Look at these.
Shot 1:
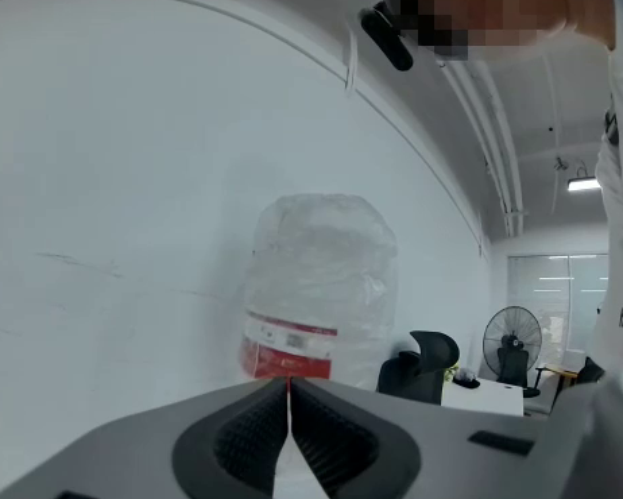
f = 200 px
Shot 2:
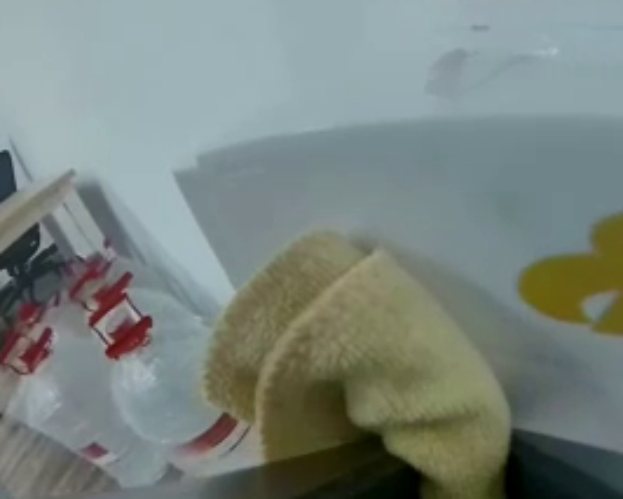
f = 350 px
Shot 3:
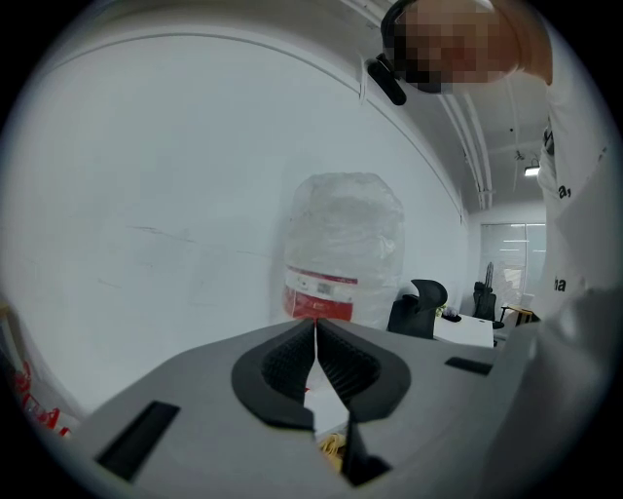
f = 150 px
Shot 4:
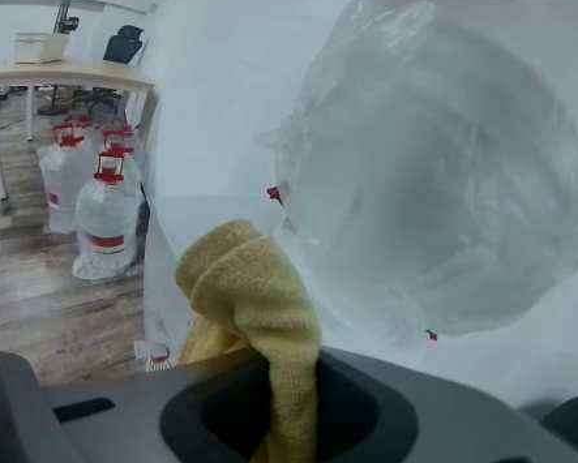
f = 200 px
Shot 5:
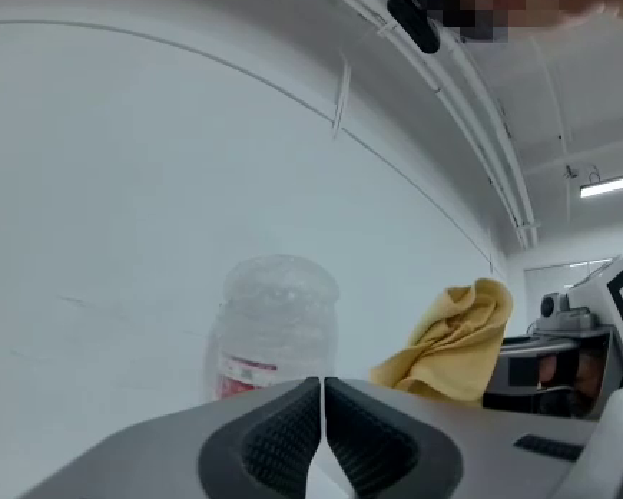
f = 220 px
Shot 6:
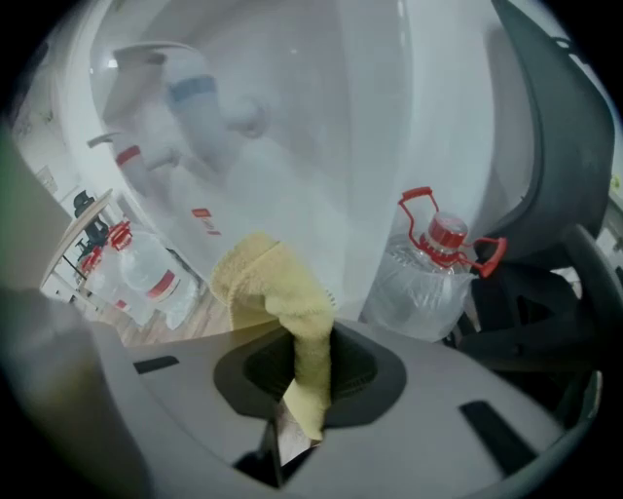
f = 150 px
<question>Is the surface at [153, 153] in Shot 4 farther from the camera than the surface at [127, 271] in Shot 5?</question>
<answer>Yes.</answer>
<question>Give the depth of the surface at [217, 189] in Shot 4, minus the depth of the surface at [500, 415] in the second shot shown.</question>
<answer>50.8 cm.</answer>
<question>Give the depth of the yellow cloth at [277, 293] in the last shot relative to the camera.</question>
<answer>8.3 cm.</answer>
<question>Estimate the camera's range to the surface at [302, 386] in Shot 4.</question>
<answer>7.4 cm.</answer>
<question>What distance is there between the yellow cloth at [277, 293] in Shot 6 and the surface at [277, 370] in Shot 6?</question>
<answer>4.9 cm.</answer>
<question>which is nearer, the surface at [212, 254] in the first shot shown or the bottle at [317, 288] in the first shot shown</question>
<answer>The bottle at [317, 288] in the first shot shown.</answer>
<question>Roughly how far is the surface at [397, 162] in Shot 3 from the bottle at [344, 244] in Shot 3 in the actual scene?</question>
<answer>82.6 cm.</answer>
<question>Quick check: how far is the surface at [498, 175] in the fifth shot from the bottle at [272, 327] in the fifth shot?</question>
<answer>234.7 cm.</answer>
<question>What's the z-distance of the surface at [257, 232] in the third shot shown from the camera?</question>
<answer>36.7 cm.</answer>
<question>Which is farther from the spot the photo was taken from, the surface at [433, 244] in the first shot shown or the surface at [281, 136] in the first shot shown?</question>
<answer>The surface at [433, 244] in the first shot shown.</answer>
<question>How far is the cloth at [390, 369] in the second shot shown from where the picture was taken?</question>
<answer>8.3 cm.</answer>
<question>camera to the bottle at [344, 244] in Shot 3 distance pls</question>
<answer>21.9 cm.</answer>
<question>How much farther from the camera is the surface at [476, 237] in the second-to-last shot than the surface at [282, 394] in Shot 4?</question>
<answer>177.8 cm.</answer>
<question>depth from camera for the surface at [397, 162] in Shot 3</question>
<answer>71.3 cm.</answer>
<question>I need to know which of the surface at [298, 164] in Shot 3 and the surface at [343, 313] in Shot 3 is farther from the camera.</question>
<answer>The surface at [298, 164] in Shot 3.</answer>
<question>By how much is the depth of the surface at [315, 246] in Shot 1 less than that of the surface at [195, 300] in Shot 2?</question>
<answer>104.9 cm.</answer>
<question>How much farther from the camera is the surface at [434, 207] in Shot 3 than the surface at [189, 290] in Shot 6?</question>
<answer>34.7 cm.</answer>
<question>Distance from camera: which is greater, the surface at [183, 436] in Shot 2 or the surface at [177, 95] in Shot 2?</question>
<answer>The surface at [183, 436] in Shot 2.</answer>
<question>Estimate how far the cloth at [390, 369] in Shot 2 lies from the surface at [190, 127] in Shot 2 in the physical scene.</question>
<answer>63.4 cm.</answer>
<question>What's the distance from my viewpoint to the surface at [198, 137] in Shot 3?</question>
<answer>28.2 cm.</answer>
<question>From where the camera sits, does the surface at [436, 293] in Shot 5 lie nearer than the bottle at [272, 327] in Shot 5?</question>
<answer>No.</answer>
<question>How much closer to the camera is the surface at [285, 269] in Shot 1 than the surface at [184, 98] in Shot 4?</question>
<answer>48.2 cm.</answer>
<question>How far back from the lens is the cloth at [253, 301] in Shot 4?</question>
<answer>8.3 cm.</answer>
